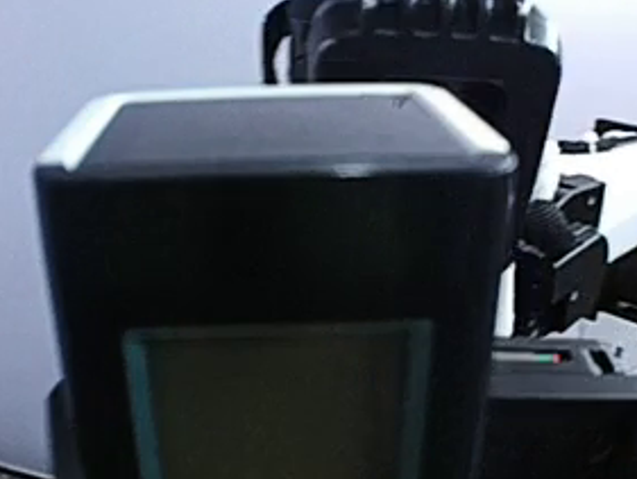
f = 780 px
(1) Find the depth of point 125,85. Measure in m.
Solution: 0.748
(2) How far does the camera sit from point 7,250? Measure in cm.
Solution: 80.3
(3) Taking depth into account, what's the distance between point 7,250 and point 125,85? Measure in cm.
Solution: 22.9
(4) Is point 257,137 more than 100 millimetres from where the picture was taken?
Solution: No.
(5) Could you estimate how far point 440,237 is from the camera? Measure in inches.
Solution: 2.0
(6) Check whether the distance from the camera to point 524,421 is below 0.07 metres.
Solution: No.
